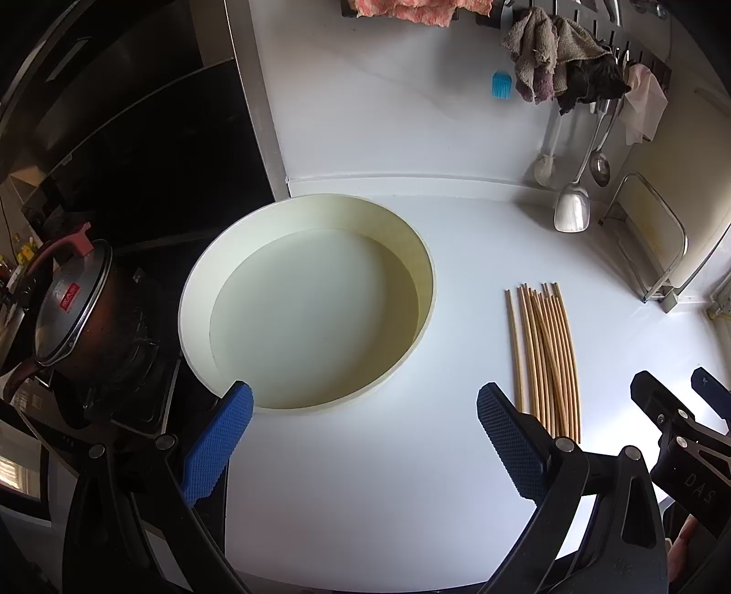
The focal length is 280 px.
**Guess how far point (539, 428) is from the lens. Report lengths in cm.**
Roughly 7.2 cm

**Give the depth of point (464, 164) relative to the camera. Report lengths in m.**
Roughly 0.427 m

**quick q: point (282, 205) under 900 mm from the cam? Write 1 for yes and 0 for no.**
1

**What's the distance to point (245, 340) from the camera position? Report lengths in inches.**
Roughly 11.9 in

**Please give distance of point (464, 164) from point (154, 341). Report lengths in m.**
Roughly 0.548 m

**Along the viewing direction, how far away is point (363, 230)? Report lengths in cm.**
Roughly 37.8 cm

